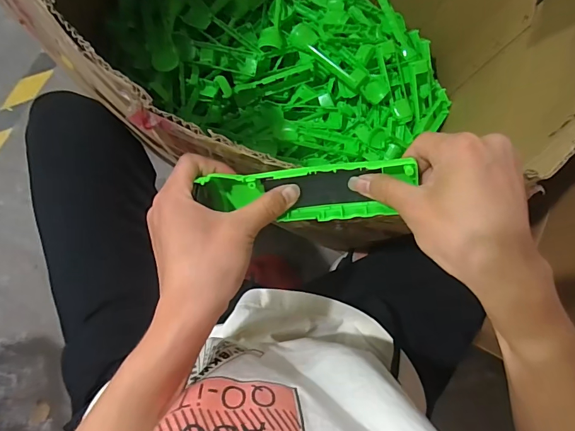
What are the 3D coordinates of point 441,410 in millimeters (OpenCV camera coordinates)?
(245, 310, 626)

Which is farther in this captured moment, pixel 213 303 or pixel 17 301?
pixel 17 301

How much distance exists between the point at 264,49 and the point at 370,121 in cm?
25.1

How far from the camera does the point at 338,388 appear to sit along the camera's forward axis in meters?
0.312

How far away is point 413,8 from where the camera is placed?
2.753ft

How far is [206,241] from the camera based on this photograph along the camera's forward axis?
0.279m

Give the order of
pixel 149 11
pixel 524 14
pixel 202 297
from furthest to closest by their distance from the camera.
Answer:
pixel 149 11
pixel 524 14
pixel 202 297

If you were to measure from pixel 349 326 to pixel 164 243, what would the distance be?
27.3 cm

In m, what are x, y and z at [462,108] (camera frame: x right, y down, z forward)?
(0.351, -0.216, 0.789)

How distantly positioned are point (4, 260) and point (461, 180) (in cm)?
103.0

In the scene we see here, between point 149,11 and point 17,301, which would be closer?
point 149,11

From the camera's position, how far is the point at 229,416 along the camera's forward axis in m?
0.262

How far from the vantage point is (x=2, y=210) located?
3.150ft

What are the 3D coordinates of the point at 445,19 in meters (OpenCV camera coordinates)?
(0.317, -0.394, 0.791)

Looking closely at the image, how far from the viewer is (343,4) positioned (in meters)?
0.833

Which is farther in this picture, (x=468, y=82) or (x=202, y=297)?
(x=468, y=82)

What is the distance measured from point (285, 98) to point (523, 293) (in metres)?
0.678

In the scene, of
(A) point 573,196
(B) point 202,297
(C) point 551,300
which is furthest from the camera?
(A) point 573,196

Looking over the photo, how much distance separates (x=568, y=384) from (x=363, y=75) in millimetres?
643

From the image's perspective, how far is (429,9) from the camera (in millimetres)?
810

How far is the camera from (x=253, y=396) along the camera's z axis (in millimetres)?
282

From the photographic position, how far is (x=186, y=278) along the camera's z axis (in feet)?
0.895

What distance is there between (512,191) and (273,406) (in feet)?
0.679
